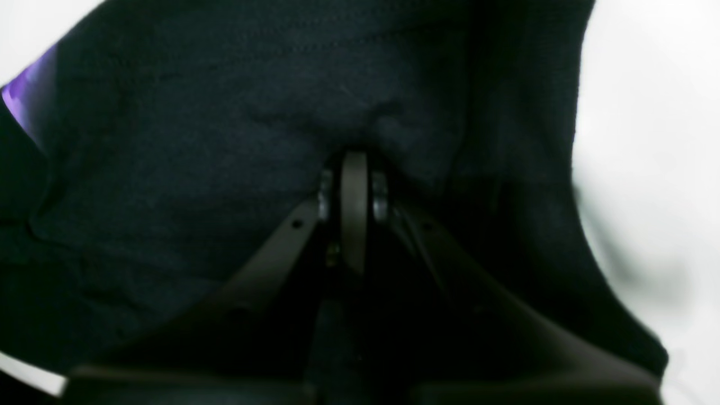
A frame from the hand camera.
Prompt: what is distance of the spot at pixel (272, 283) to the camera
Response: 6.5 centimeters

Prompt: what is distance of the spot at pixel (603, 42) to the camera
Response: 10.7 centimeters

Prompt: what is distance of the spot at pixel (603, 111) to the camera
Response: 11.1 centimeters

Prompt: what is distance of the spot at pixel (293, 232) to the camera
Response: 8.3 centimeters

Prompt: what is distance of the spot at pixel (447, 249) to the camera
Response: 7.6 centimeters

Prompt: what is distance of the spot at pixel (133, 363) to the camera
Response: 4.7 centimeters

